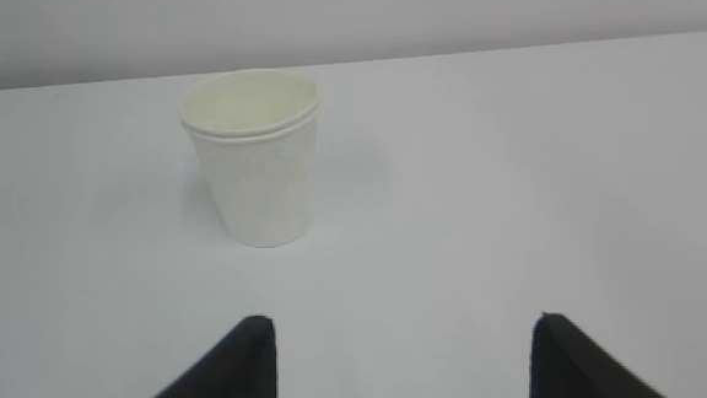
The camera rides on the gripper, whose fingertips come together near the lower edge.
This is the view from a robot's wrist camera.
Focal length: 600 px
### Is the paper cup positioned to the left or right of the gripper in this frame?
left

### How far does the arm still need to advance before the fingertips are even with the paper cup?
19.7 cm

